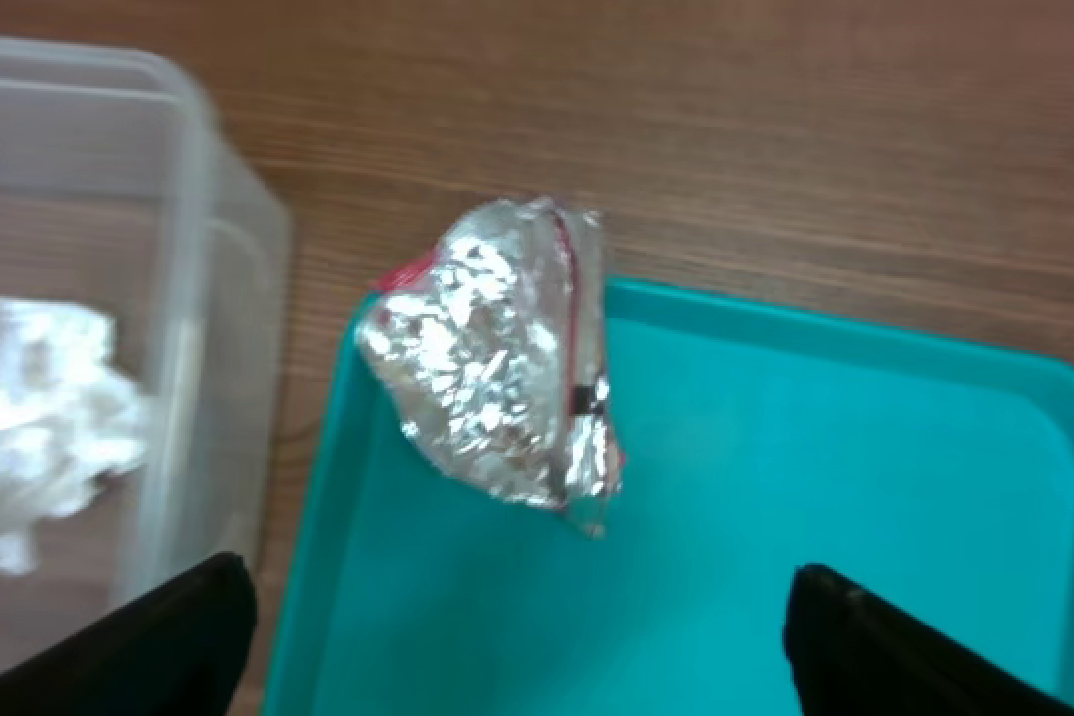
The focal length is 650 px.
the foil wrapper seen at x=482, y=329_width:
0.078 metres
